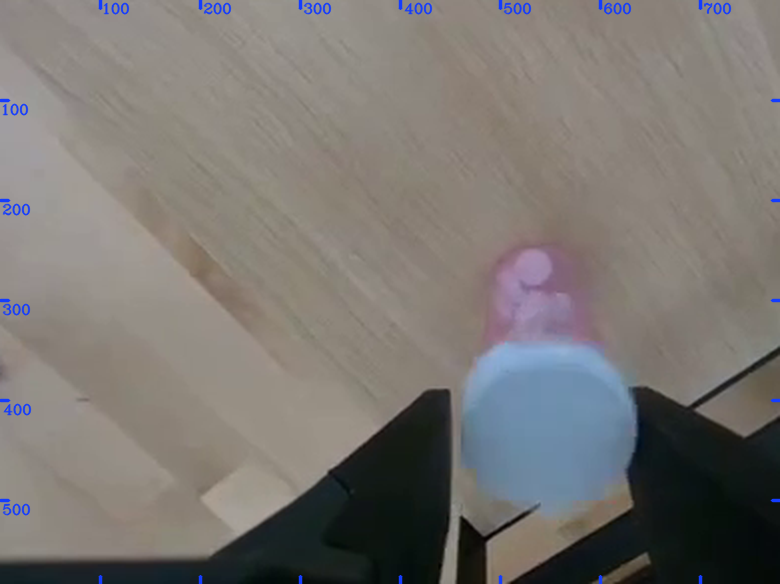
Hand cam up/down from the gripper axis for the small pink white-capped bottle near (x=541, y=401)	Up.
